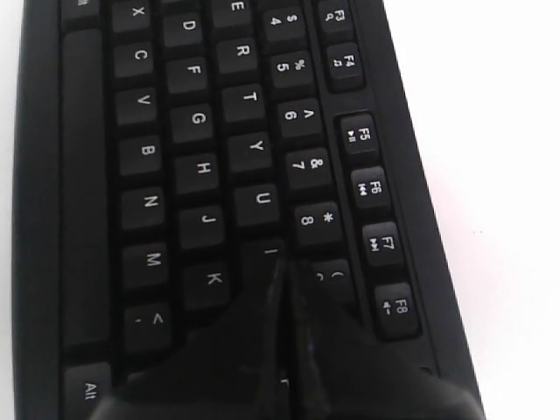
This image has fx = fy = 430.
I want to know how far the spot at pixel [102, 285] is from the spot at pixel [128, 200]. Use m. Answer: 0.028m.
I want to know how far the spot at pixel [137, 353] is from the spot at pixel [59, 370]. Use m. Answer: 0.026m.
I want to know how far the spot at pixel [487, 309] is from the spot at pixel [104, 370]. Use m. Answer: 0.128m.
